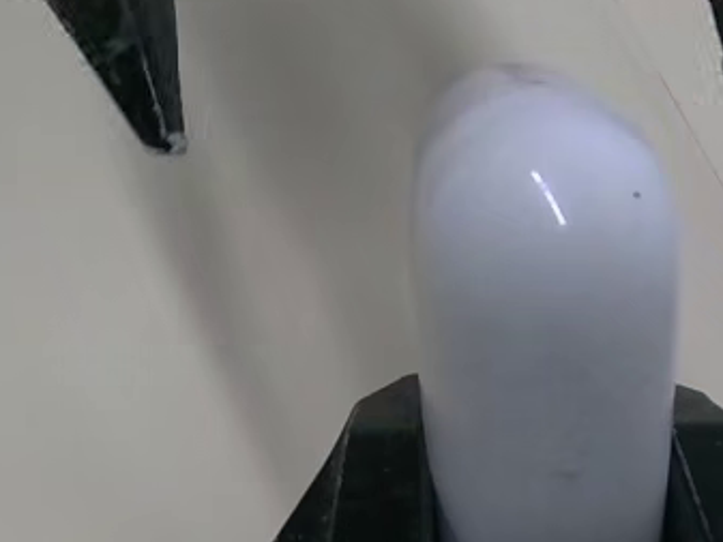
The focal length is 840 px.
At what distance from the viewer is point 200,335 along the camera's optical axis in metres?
0.21

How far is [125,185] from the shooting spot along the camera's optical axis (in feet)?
0.73

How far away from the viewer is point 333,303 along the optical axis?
0.22 m

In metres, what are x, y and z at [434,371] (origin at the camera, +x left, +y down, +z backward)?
(-0.006, 0.008, -0.067)

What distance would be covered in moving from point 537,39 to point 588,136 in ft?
0.79

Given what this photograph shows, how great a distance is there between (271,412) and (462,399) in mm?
146

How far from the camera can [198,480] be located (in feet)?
0.63

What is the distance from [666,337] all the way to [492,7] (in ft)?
0.81

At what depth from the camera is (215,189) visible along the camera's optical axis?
22.9cm

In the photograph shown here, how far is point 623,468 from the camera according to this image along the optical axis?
63 mm

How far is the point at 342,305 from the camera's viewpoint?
22.3 centimetres

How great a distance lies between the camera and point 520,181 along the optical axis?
0.06 meters

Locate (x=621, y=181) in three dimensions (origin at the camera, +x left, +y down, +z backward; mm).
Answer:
(-19, -7, -61)

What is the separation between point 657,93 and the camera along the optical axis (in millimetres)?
294

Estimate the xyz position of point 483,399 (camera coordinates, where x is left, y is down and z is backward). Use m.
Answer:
(-0.009, 0.010, -0.063)
